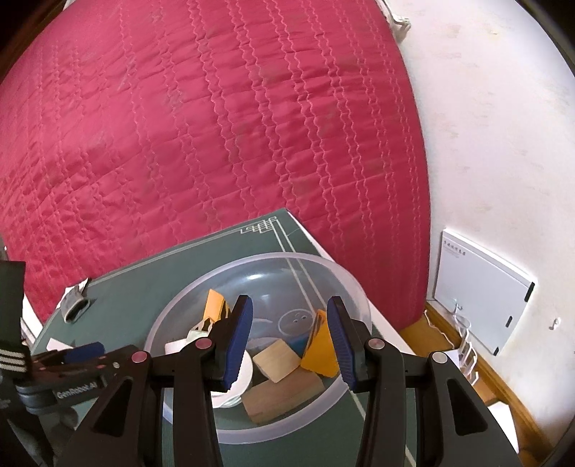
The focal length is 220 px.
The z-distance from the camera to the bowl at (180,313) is 23.5 cm.
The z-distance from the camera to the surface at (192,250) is 45.5 cm.
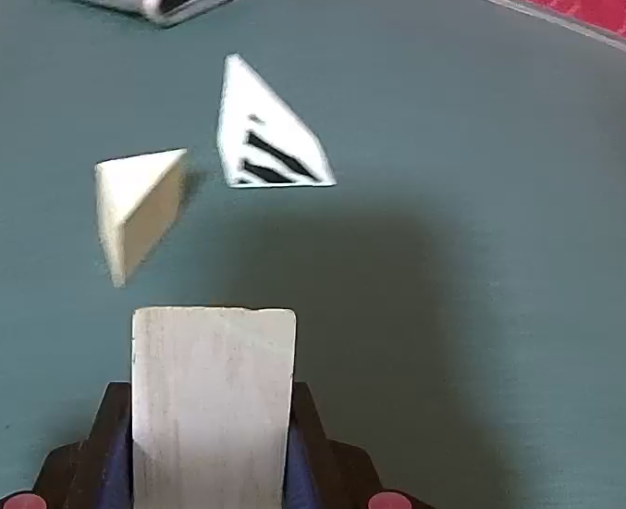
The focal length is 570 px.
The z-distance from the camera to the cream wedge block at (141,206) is 16.0 cm.
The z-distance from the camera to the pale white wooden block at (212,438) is 10.0 cm.
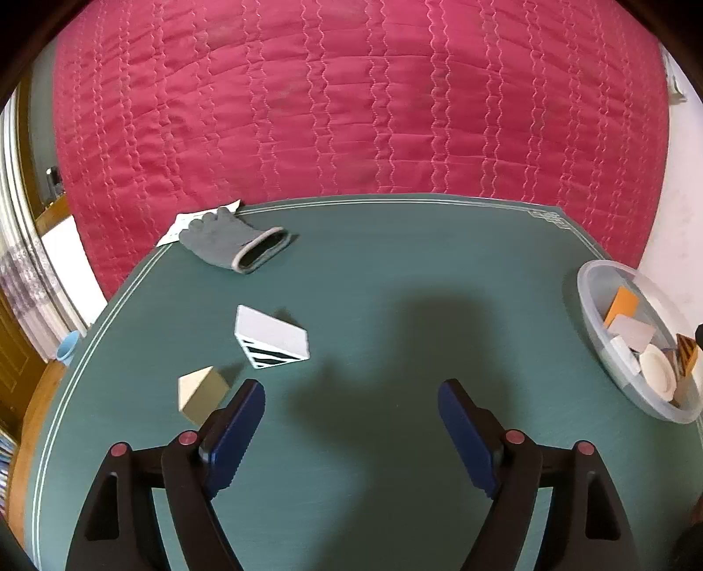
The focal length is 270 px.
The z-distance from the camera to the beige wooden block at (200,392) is 15.0 cm.
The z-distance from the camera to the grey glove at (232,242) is 31.7 cm.
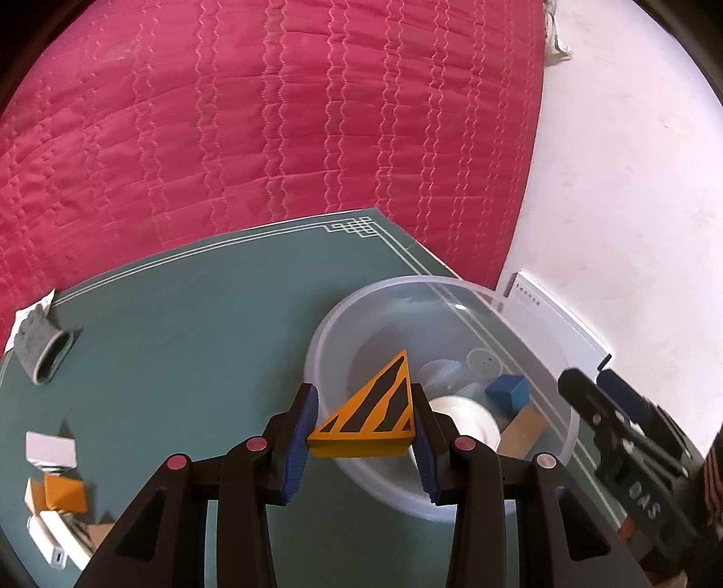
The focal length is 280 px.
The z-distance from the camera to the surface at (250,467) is 6.3 cm.
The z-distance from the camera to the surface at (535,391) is 21.8 cm.
